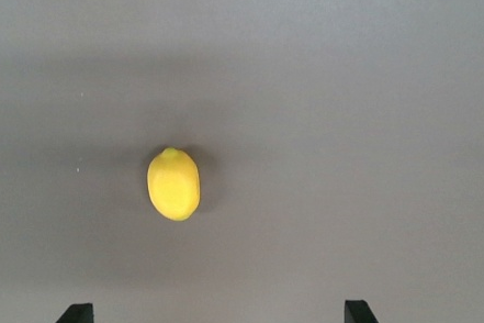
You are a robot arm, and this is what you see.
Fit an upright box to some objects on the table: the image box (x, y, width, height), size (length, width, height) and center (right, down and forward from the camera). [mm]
1. yellow lemon: [147, 147, 53, 74]; [83, 58, 57]; [-80, 23, 517] mm

